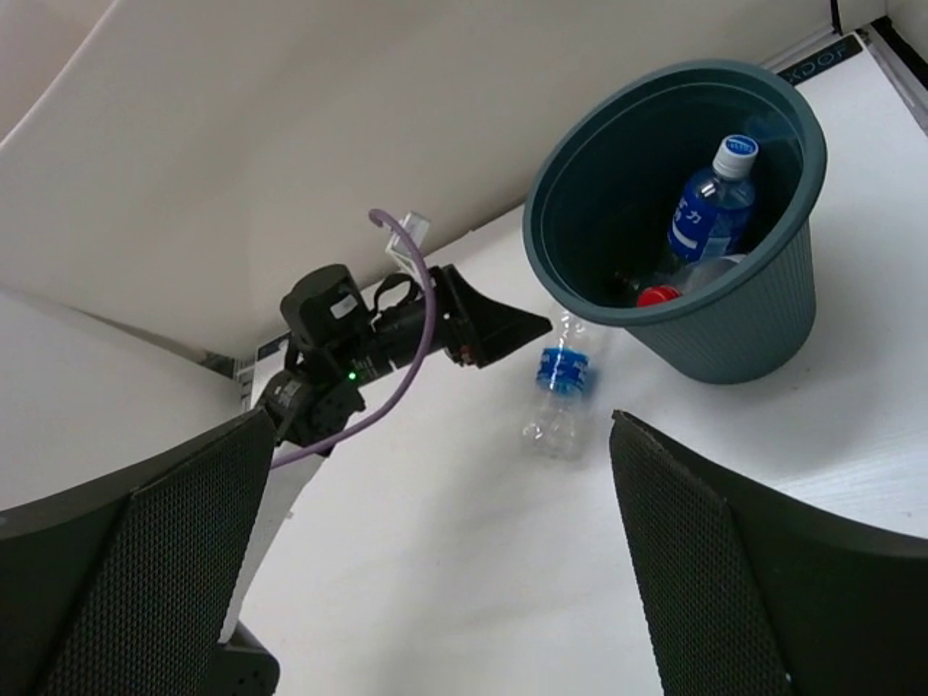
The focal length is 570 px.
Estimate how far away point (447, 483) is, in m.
0.767
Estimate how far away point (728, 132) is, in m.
0.487
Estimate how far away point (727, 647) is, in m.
0.083
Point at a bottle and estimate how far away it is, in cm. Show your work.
Location: (553, 434)
Endpoints: (537, 378), (583, 390)
Apparent size = √((583 - 537)² + (390 - 378)²) = 48 px
Real size ≈ 5.6 cm
Depth = focal length · real size / apparent size = 570 · 5.6 / 48 = 66.5 cm
